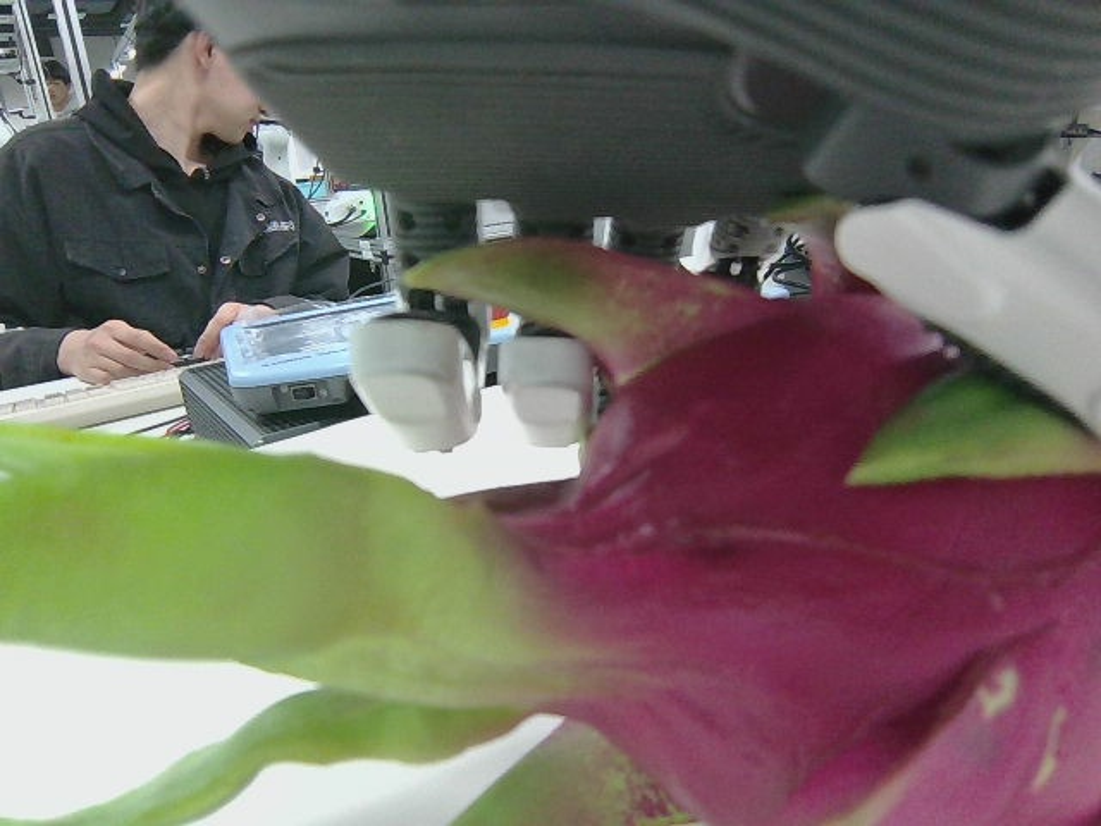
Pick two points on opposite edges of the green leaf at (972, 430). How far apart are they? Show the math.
Actual size ≈ 1.2 cm
Endpoints: (969, 373), (975, 477)
Size in the image = √((975 - 969)² + (477 - 373)²) = 104 px
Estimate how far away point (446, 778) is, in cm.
18.2
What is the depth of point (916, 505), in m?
0.09
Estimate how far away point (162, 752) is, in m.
0.20
